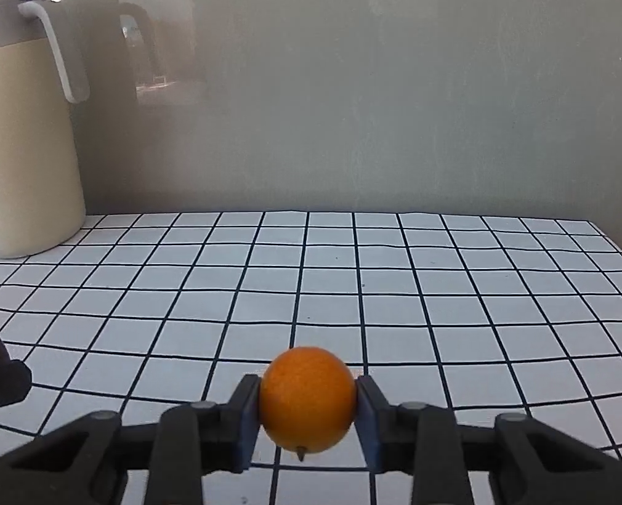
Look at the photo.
Looking through the camera, the orange seen at 308,399 is about 111 mm away.
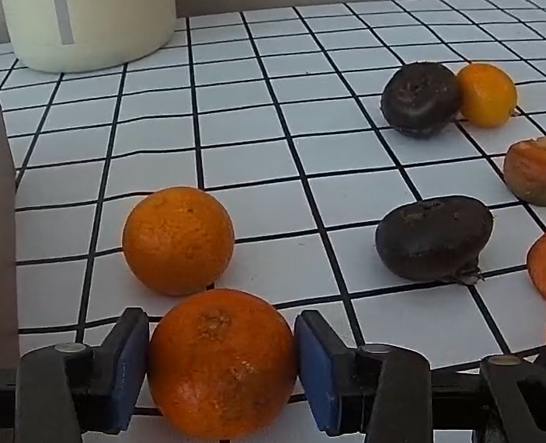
Looking through the camera, point 289,93 is about 348 mm away.
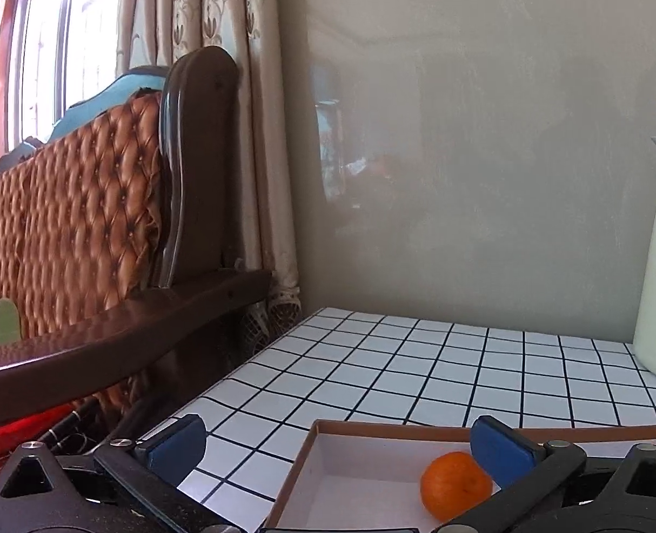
Looking through the camera, point 282,228 is about 607 mm away.
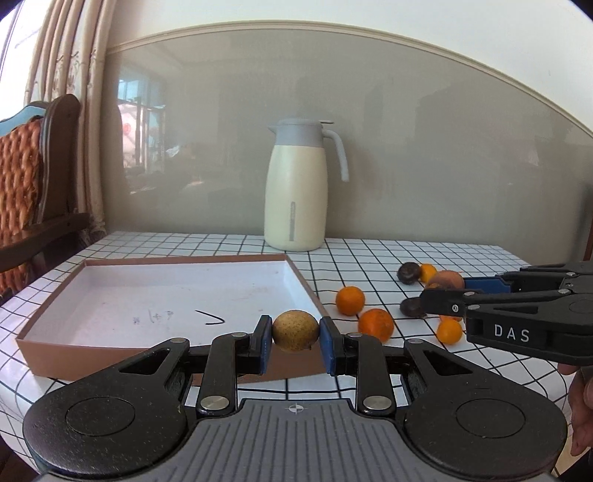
Looking through the camera, the tan fruit seen at 295,330 is about 138 mm away.
